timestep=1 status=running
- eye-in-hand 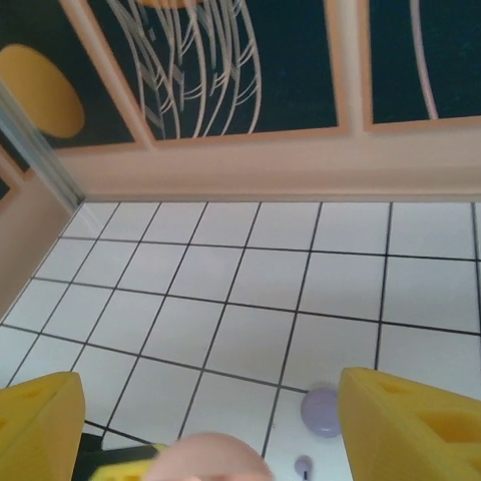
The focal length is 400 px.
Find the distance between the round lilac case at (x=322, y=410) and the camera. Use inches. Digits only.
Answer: 15.9
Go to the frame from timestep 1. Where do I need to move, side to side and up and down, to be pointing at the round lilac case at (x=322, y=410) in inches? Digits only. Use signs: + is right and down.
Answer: [4.8, 10.3]
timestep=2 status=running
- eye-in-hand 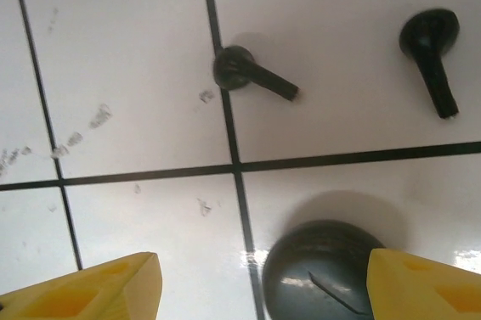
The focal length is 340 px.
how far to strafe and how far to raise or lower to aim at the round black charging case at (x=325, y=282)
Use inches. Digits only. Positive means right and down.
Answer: [0.9, 1.0]
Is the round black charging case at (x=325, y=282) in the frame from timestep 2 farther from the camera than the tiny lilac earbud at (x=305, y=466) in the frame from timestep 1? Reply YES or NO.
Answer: NO
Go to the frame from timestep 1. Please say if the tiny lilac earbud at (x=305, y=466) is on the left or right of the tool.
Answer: right
